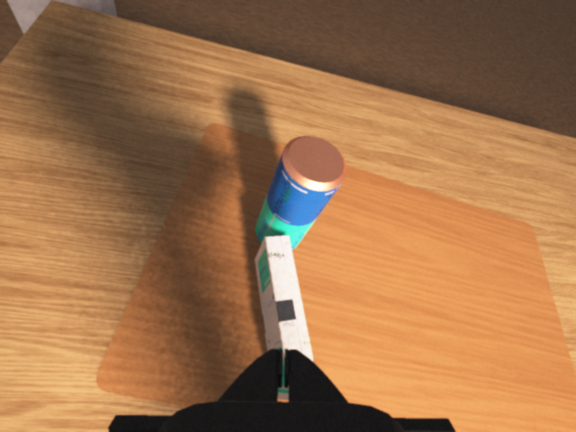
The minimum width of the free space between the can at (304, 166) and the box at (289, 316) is 0.2 inches.
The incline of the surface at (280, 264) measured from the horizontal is 0°.
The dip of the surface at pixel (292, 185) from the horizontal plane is 90°.
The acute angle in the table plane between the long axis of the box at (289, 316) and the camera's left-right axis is 79°.
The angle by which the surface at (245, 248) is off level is 0°.
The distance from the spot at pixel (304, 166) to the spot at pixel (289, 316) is 4.7 inches.
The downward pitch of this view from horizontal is 58°.
